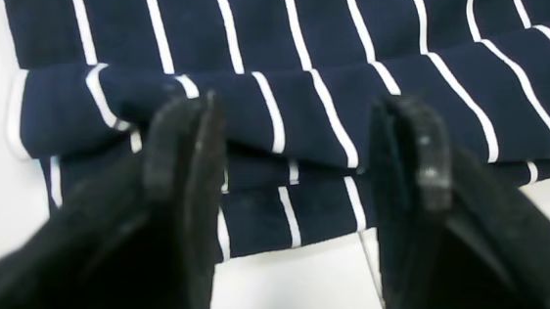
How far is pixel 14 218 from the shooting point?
197 millimetres

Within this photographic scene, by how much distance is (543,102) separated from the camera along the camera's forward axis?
236 millimetres

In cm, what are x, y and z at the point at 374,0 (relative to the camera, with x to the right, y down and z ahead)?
(4.4, -6.8, 23.6)

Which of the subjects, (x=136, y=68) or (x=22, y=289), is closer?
(x=22, y=289)

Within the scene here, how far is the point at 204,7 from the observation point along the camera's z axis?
22.3cm

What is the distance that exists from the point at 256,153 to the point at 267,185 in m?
0.014

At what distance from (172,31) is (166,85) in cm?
2.7

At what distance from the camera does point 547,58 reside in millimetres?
242

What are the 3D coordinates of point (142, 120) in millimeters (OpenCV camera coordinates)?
(-49, -12, 203)

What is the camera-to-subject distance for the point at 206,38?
0.220 m

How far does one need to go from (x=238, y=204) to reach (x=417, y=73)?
0.316ft

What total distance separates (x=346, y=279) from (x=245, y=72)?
0.310 feet

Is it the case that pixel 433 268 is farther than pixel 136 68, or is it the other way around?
pixel 136 68

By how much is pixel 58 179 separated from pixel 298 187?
0.091 metres

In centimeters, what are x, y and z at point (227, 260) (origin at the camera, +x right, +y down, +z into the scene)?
(-1.8, 4.2, 21.1)

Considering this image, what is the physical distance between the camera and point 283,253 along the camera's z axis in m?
0.216

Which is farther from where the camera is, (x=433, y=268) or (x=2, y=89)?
(x=2, y=89)

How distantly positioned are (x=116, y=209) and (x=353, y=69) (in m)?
0.164

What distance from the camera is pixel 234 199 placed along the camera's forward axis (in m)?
0.212

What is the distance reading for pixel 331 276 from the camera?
0.706 ft

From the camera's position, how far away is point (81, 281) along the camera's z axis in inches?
2.80
